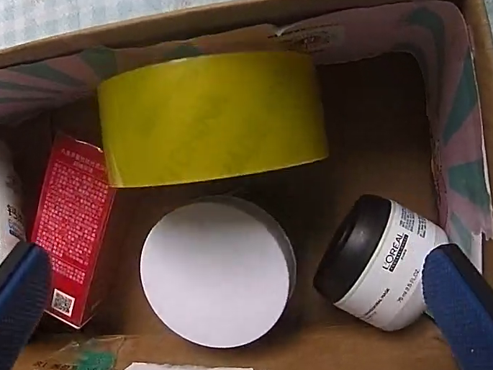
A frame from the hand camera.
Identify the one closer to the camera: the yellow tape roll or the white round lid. The yellow tape roll.
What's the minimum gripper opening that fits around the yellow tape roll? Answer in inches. 1.7in.
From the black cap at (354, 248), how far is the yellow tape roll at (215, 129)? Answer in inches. 3.1in.
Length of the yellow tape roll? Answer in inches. 3.4in.
